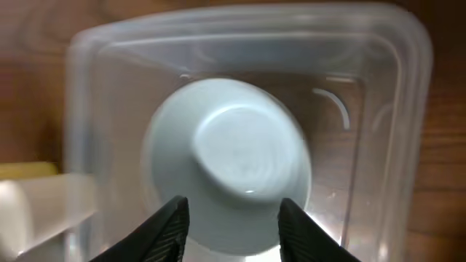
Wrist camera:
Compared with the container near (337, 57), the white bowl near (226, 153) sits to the left in the photo.
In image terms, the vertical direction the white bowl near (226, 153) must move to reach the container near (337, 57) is up.
